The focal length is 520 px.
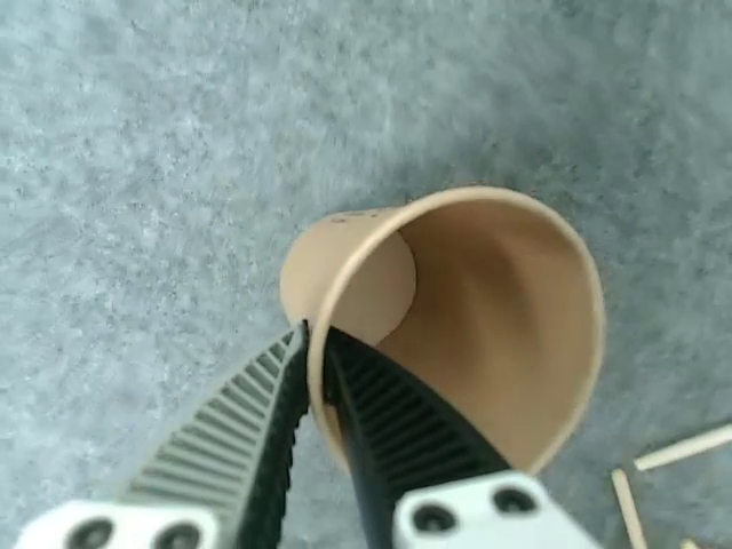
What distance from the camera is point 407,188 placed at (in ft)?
0.619

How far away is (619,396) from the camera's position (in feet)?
0.683

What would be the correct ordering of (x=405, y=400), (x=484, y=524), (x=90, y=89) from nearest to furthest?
(x=484, y=524) < (x=405, y=400) < (x=90, y=89)

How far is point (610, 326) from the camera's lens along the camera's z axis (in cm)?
20.1

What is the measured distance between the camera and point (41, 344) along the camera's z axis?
201 mm

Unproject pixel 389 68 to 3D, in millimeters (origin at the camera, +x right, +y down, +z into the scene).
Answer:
(9, -72, 179)

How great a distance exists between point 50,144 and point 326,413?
14.3cm

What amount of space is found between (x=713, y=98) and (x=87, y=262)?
0.234m

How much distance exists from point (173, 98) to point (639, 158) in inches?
6.57

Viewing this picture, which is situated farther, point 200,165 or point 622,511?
point 622,511

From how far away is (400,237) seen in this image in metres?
0.192

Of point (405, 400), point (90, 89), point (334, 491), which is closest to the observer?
point (405, 400)

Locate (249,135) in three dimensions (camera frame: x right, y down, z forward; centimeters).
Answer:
(-4.0, -5.0, 18.3)

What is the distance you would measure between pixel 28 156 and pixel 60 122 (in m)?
0.017

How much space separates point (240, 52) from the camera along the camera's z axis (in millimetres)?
177

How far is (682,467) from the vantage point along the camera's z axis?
0.710 feet

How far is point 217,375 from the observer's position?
20.5cm

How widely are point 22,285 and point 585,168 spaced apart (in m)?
0.214

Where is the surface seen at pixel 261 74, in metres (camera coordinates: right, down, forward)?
(-0.036, -0.069, 0.179)

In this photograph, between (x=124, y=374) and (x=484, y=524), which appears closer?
(x=484, y=524)

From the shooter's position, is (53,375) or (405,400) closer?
(405,400)

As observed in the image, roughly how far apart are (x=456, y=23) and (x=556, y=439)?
13.6cm

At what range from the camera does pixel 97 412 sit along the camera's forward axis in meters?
0.208
